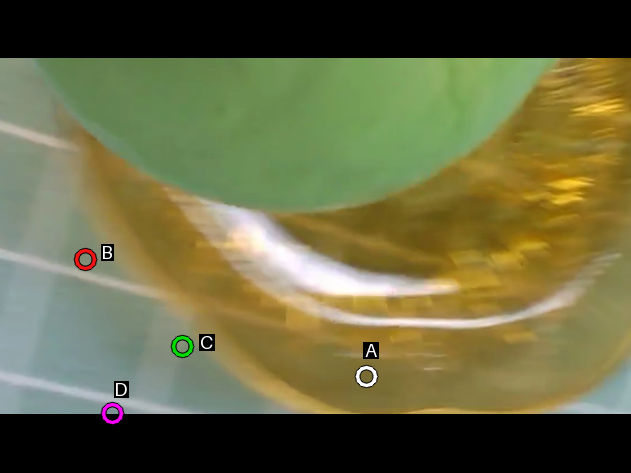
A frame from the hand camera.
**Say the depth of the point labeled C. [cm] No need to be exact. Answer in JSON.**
{"estimate_cm": 34}

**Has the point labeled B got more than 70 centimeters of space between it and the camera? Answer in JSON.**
{"estimate": false}

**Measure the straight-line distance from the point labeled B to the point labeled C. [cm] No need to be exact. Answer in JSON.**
{"estimate_cm": 4}

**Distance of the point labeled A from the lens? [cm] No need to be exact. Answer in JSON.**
{"estimate_cm": 33}

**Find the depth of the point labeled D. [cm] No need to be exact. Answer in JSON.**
{"estimate_cm": 34}

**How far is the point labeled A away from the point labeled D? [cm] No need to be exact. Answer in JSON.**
{"estimate_cm": 8}

